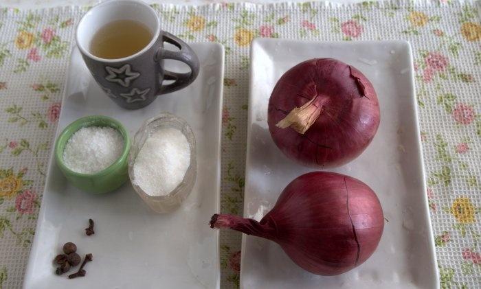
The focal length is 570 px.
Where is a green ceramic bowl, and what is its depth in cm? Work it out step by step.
Pixel: (104, 175)
Edge pixels: (79, 119), (108, 191)
Apparent span = sqrt((108 - 79)^2 + (191 - 119)^2) = 78 px
True span: about 6.2 cm
Depth = focal length * true span / apparent span = 570 * 6.2 / 78 = 45.3 cm
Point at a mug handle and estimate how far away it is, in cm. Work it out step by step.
Pixel: (179, 56)
Edge pixels: (175, 36), (180, 88)
Apparent span = sqrt((180 - 175)^2 + (88 - 36)^2) = 52 px
True span: about 4.3 cm
Depth = focal length * true span / apparent span = 570 * 4.3 / 52 = 47.1 cm
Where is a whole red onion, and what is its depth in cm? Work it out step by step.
Pixel: (319, 222)
Edge pixels: (210, 222), (383, 222)
Apparent span = 383 - 210 = 173 px
True span: about 12.4 cm
Depth = focal length * true span / apparent span = 570 * 12.4 / 173 = 40.9 cm
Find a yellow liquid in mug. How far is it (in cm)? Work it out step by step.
Pixel: (120, 39)
Edge pixels: (90, 47), (150, 31)
Apparent span = sqrt((150 - 90)^2 + (47 - 31)^2) = 62 px
True span: about 5.1 cm
Depth = focal length * true span / apparent span = 570 * 5.1 / 62 = 46.9 cm
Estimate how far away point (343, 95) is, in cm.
42.9
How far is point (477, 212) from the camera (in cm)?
47.5
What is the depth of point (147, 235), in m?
0.450
